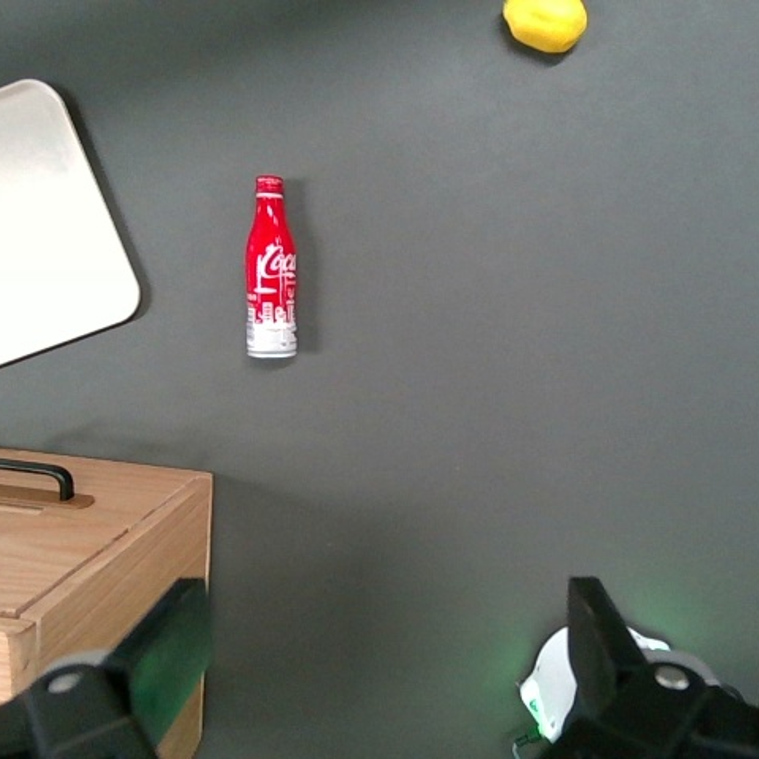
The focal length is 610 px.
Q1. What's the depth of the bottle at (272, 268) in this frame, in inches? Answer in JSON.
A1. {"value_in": 24.0}

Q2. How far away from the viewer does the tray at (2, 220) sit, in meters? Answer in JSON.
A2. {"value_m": 0.662}

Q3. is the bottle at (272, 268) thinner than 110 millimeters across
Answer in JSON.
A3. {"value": true}

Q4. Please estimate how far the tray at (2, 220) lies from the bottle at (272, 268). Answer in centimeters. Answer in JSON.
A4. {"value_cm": 32.2}

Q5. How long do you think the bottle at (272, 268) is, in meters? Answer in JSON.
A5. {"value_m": 0.182}

